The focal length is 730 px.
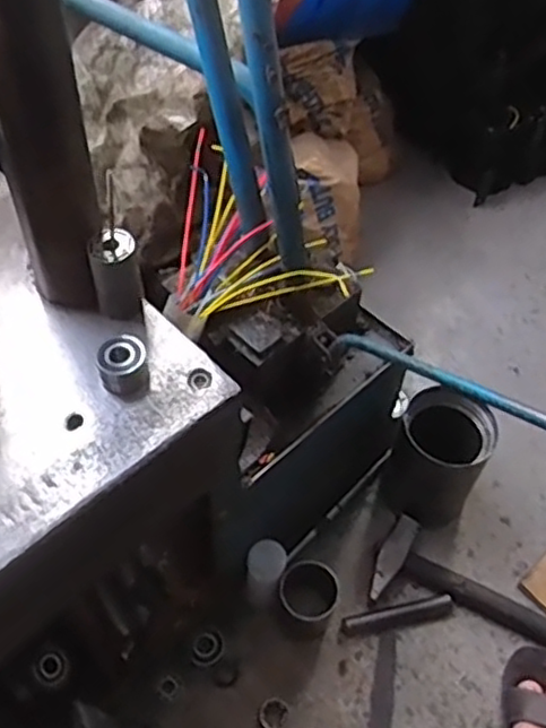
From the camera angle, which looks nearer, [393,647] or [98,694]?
[98,694]

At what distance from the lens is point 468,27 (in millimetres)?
1267

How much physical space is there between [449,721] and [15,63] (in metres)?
0.82

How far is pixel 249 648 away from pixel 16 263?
53.3 cm

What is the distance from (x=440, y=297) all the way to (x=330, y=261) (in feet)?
1.69

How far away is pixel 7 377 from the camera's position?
602 millimetres

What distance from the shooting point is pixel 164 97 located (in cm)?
78.6

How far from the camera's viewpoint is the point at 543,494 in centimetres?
104.5

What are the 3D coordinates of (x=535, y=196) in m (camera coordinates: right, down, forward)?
(0.537, -0.345, 1.479)

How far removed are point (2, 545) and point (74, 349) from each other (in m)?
0.17

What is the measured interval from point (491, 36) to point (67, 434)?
3.729 ft

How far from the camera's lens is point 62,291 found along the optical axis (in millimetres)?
631

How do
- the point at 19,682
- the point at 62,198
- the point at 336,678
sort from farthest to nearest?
1. the point at 336,678
2. the point at 19,682
3. the point at 62,198

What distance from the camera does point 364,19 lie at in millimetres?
1194

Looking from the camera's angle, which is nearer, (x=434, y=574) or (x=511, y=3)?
(x=434, y=574)

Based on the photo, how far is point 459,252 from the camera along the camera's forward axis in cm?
134.7

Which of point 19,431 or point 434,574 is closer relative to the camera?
point 19,431

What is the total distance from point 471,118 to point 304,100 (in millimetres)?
367

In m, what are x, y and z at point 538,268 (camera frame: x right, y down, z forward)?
(0.492, -0.178, 1.340)

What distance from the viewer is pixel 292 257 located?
71.1 cm

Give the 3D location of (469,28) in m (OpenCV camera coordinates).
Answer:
(0.347, -0.592, 1.268)

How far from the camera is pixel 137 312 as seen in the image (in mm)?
636

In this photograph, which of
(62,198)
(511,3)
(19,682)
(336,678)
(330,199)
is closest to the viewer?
(62,198)
